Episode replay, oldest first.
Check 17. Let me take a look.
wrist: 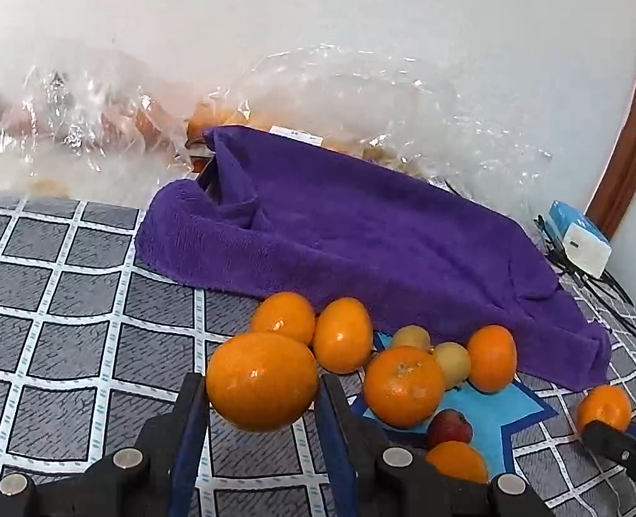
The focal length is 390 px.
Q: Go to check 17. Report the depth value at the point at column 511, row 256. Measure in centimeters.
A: About 38.5 centimetres from the camera.
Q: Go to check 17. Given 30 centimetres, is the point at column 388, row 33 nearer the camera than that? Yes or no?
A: No.
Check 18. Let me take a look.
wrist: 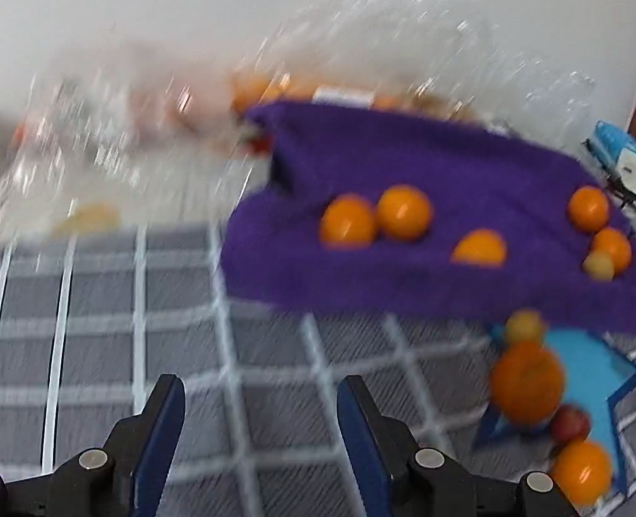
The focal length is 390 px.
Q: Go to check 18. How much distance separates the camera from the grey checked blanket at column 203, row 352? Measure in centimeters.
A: 17.2 centimetres.
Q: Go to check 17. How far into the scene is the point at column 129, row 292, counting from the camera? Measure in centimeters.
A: Depth: 19.0 centimetres.
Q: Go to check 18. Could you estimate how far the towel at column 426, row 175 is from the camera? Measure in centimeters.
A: 31.6 centimetres, roughly.
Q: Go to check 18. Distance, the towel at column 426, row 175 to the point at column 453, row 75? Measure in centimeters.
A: ~17.7 centimetres
